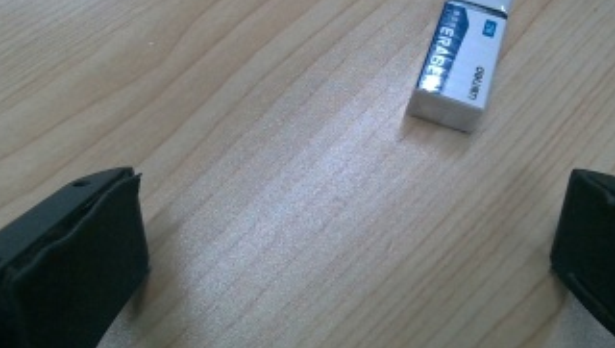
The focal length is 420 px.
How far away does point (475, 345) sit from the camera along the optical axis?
8.7cm

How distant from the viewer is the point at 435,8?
12.7 centimetres

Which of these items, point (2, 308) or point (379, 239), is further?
point (379, 239)

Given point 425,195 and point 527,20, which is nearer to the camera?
point 425,195

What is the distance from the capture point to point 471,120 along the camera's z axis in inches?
4.05

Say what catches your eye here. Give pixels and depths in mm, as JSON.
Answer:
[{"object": "white eraser", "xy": [462, 50], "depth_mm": 105}]

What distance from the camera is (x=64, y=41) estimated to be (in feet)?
0.407

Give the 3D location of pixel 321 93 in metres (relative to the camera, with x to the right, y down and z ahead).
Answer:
(0.004, -0.022, 0.115)

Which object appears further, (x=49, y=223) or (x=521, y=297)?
(x=521, y=297)

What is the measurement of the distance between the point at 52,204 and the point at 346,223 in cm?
5.9

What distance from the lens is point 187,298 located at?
9.2 centimetres

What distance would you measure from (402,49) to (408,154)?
34 mm

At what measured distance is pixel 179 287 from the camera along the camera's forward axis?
93 millimetres

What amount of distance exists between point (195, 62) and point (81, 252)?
6.9 cm

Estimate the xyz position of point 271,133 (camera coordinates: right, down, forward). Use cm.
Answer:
(-0.9, -1.0, 11.0)

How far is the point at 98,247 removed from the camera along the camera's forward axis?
71mm

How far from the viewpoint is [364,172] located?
0.343ft

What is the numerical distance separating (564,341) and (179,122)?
0.105 m
